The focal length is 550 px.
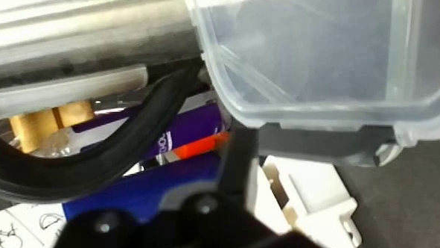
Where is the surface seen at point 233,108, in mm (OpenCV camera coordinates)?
(8, -9, 295)

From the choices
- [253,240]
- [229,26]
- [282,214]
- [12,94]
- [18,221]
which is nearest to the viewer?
[253,240]

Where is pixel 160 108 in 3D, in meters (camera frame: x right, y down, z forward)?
(-0.045, -0.013, 0.437)

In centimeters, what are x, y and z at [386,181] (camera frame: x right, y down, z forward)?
(9.7, 3.4, 31.1)

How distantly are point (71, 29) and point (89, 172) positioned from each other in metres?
0.101

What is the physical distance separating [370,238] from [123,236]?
26.5 centimetres

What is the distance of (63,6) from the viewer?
0.395 meters

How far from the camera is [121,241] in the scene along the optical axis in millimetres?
105

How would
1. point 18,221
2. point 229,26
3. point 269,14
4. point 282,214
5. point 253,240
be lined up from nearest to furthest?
point 253,240 → point 269,14 → point 229,26 → point 282,214 → point 18,221

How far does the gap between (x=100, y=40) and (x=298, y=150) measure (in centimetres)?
23.3

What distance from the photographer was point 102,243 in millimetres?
105

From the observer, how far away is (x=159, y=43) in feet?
1.385

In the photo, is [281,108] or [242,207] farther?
[281,108]

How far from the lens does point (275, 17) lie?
0.801ft

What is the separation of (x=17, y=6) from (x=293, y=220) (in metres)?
0.231

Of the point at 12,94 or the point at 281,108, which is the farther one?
the point at 12,94

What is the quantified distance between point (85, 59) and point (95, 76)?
0.016 metres

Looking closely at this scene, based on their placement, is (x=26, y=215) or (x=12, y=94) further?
(x=26, y=215)

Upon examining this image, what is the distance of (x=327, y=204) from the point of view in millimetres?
336

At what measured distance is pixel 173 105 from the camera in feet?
1.450

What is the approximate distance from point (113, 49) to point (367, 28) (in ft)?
0.856

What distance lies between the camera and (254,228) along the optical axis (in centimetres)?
10.6

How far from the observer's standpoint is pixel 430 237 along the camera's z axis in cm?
28.8
